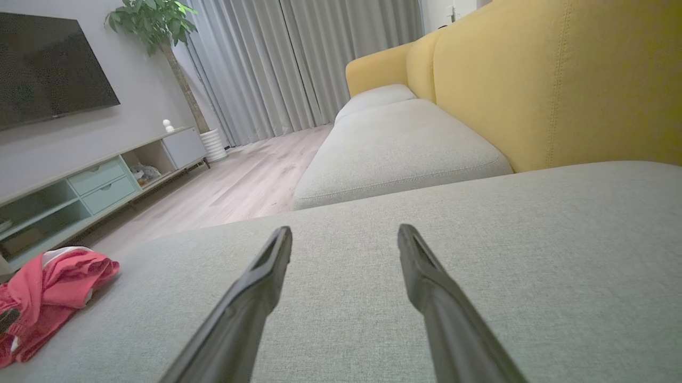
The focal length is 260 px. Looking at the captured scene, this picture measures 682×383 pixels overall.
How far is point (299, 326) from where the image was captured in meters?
0.262

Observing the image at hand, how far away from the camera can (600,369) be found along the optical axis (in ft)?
0.555

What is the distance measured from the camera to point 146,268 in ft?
1.543

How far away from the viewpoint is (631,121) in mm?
443

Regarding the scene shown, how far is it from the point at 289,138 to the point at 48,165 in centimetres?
231.4

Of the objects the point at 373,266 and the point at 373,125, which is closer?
the point at 373,266

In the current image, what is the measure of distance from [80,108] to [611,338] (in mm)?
3138

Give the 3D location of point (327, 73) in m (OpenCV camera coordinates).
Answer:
(-0.176, -1.856, 3.465)

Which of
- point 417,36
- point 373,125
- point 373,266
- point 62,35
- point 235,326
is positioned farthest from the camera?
point 417,36

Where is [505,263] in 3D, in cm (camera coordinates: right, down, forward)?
(16.6, 5.0, 26.4)

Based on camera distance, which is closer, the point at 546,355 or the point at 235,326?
the point at 235,326

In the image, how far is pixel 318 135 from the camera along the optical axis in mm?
3131

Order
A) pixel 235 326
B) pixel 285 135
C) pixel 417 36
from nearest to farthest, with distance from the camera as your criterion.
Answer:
pixel 235 326 < pixel 417 36 < pixel 285 135

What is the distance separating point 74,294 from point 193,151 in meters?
2.808

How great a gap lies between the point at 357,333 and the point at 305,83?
12.569ft

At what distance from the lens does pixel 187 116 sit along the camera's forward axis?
330.6 cm

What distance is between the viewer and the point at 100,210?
1.873 m

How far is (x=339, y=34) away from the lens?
323.2 centimetres

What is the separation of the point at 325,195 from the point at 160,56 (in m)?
3.649

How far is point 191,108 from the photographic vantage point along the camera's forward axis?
311.6 cm

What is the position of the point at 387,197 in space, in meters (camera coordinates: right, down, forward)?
(0.084, -0.030, 0.482)

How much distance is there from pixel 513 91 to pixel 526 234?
45.7 centimetres

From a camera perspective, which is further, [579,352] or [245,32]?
[245,32]
